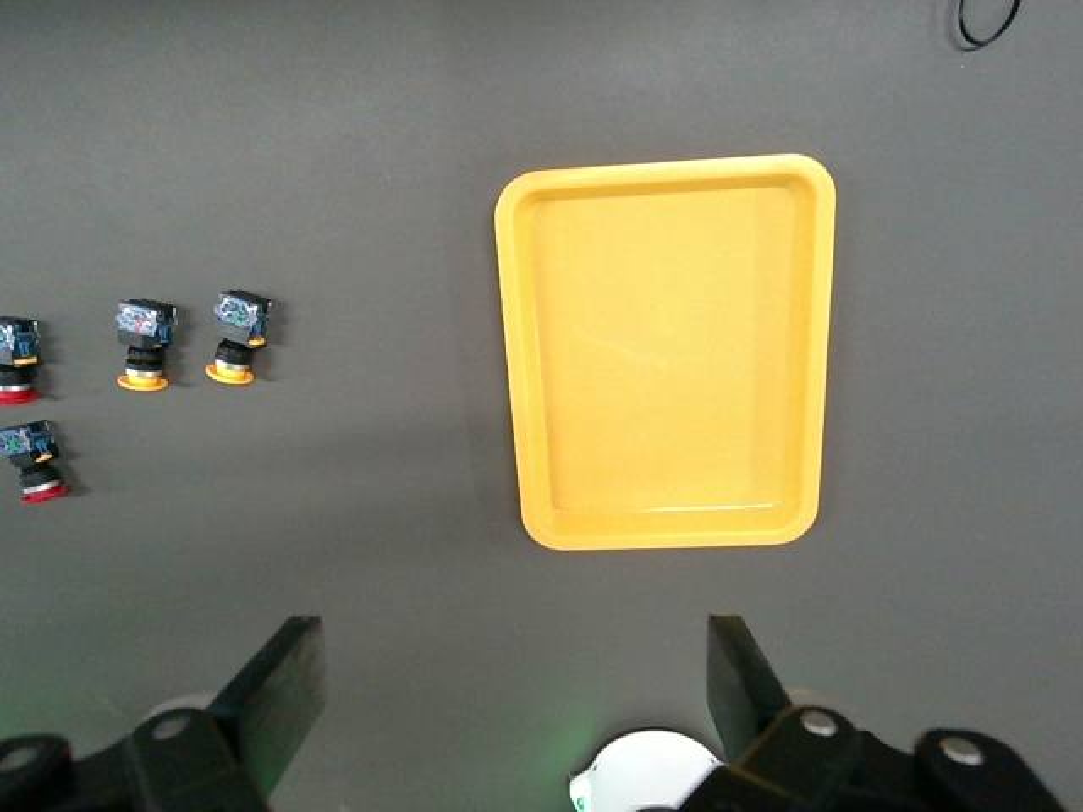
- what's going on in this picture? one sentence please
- a gripper's black fingers hang over a grey surface that holds an empty yellow tray on the right and four small dark objects with red or yellow ends on the left.
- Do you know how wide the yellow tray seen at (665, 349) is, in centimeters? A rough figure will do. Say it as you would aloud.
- Twenty-seven centimetres
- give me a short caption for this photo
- robot gripper above a grey tabletop
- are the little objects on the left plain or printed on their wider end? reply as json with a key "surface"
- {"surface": "printed"}
